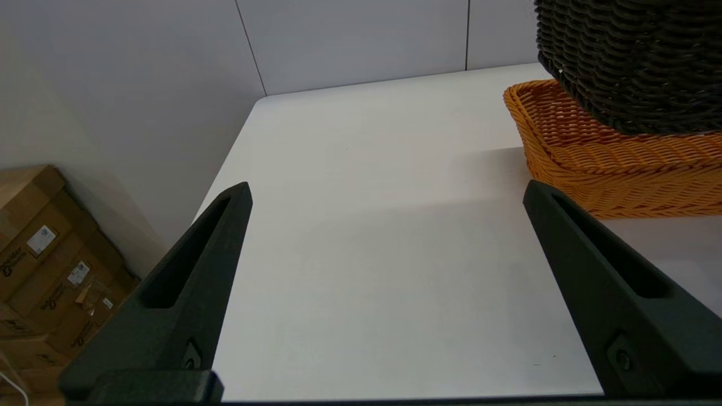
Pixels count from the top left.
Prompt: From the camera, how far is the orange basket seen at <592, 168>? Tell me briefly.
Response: The orange basket seen at <592, 168> has a depth from the camera of 11.9 in.

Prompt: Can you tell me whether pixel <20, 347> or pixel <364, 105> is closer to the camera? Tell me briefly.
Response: Of the two, pixel <20, 347> and pixel <364, 105>, the one nearest the camera is pixel <364, 105>.

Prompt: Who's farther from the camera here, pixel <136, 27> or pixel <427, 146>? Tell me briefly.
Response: From the camera's viewpoint, the farther of pixel <136, 27> and pixel <427, 146> is pixel <136, 27>.

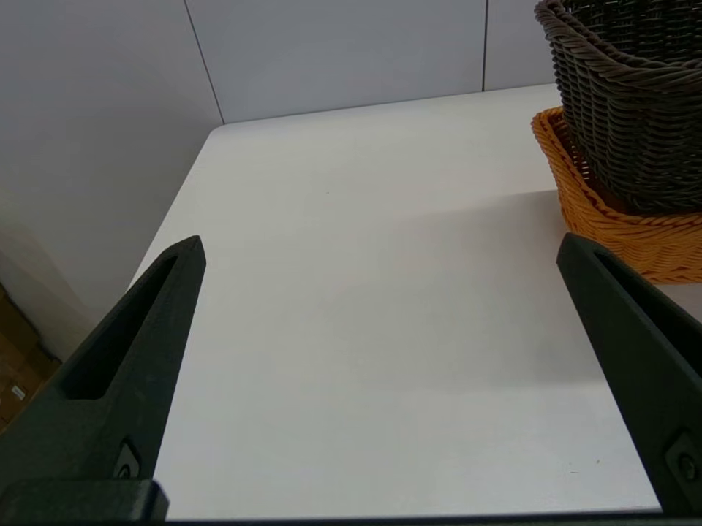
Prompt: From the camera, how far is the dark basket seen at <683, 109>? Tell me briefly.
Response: The dark basket seen at <683, 109> has a depth from the camera of 10.4 in.

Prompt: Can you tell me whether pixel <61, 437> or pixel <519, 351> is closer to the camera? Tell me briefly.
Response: Of the two, pixel <61, 437> and pixel <519, 351>, the one nearest the camera is pixel <61, 437>.

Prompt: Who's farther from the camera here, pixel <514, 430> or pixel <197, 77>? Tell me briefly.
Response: From the camera's viewpoint, the farther of pixel <514, 430> and pixel <197, 77> is pixel <197, 77>.

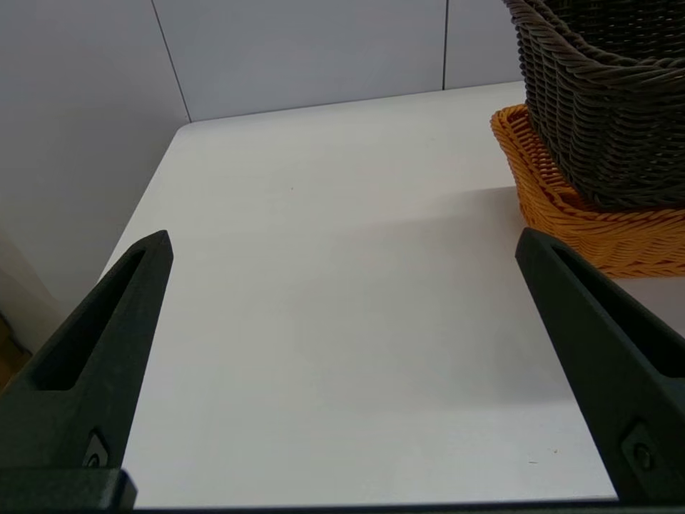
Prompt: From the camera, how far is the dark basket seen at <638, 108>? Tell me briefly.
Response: The dark basket seen at <638, 108> has a depth from the camera of 10.7 in.

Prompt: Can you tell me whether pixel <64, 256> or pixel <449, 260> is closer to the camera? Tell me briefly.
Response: Of the two, pixel <64, 256> and pixel <449, 260>, the one nearest the camera is pixel <449, 260>.

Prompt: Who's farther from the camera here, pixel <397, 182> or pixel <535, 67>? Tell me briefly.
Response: From the camera's viewpoint, the farther of pixel <397, 182> and pixel <535, 67> is pixel <397, 182>.

